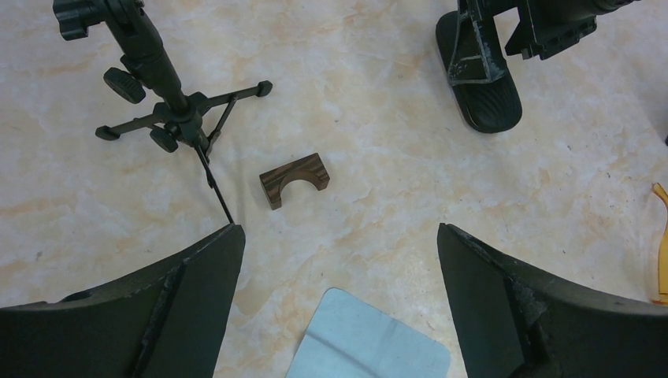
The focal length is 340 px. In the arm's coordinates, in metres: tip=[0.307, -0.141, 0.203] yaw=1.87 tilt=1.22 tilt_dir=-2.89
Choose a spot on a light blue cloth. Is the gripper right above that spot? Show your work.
Light blue cloth: pixel (360, 344)
Where the gripper would land: (311, 275)
Error right in the picture ≈ 0.047 m
Error up in the picture ≈ -0.061 m
Picture right, in the arm's axes = (cos(yaw), sin(yaw)) = (cos(1.87), sin(1.87)) = (-0.295, 0.956)
Picture up, in the arm's axes = (-sin(yaw), cos(yaw)) = (-0.956, -0.295)
Move = error right · picture right + error up · picture up = 0.047 · (-0.295, 0.956) + (-0.061) · (-0.956, -0.295) = (0.044, 0.063) m
Goal = tip + move = (0.307, -0.141) + (0.044, 0.063) = (0.351, -0.078) m
Distance to move = √(0.044² + 0.063²) = 0.077 m
Lined up (within 0.02 m)? 0.077 ≥ 0.02, so no
